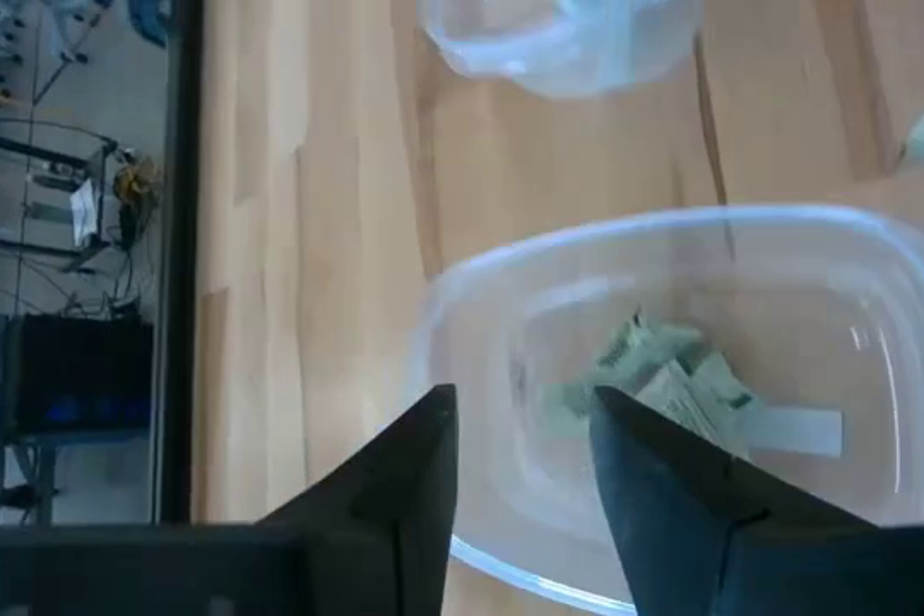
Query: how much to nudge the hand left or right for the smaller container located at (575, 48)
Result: 2 cm to the right
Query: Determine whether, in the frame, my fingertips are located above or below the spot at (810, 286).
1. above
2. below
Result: 2. below
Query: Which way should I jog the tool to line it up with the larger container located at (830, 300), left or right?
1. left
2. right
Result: 2. right
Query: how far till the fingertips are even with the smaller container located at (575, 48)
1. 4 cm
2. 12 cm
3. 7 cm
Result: 3. 7 cm
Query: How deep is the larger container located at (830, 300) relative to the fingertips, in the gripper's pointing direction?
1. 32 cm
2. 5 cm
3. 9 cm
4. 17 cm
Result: 2. 5 cm
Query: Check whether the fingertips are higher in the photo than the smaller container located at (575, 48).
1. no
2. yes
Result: 1. no
